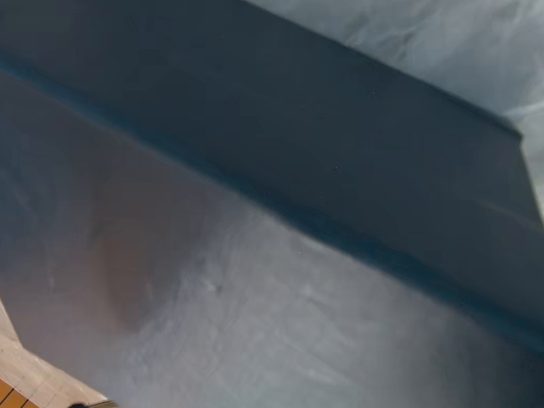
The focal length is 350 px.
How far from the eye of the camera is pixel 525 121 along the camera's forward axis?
0.334ft

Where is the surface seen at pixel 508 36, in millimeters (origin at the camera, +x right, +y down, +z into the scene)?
(60, -40, 93)

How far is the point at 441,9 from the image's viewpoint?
0.095m

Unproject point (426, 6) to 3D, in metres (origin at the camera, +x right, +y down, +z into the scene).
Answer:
(0.040, -0.048, 0.096)

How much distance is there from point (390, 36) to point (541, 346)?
83mm

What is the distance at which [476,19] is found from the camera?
9.4 cm

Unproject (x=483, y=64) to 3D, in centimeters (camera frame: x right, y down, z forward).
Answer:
(5.7, -3.5, 9.8)

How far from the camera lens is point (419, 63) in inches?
4.08

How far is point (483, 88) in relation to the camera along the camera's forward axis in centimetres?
10.1

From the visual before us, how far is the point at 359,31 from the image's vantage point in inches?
4.12

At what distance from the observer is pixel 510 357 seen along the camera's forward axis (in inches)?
1.97

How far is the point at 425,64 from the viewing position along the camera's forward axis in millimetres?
103

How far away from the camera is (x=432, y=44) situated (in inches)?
3.94
